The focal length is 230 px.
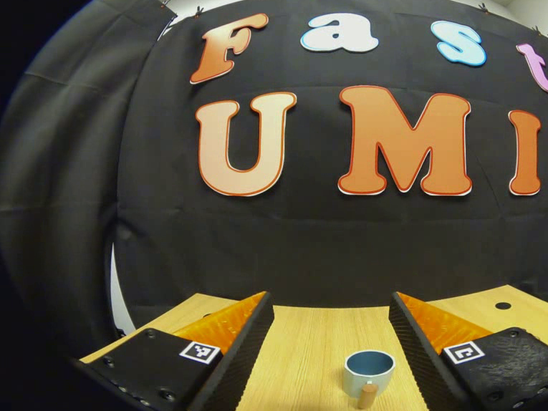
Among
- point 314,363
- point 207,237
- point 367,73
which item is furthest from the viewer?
point 207,237

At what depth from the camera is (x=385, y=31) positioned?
1.601 feet

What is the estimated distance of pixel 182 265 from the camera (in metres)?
0.775

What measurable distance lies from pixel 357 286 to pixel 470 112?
27.97 inches

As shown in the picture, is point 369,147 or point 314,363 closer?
point 314,363

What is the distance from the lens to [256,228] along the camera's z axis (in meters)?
0.684

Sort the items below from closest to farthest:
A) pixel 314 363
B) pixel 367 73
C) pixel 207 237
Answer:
pixel 314 363
pixel 367 73
pixel 207 237

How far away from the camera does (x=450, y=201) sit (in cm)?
50.1

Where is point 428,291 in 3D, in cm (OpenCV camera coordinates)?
(45.3, 31.7, 54.1)

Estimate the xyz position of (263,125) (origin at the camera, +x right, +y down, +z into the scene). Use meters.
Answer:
(-0.041, -0.265, 0.644)

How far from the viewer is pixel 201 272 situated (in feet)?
2.485

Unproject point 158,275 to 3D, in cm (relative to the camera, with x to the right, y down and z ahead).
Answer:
(-46.2, 29.9, 77.2)

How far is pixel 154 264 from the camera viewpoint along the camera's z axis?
2.525 ft

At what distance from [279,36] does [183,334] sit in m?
0.884

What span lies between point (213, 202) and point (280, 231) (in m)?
0.242

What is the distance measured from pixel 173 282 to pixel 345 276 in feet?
2.085

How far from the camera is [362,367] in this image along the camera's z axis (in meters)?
0.295

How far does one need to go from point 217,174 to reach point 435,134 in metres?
0.662

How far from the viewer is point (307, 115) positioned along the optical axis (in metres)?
0.604

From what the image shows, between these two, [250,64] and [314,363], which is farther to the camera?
[250,64]

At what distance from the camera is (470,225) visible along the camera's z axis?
48.6 centimetres

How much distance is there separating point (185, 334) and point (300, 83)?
2.312ft
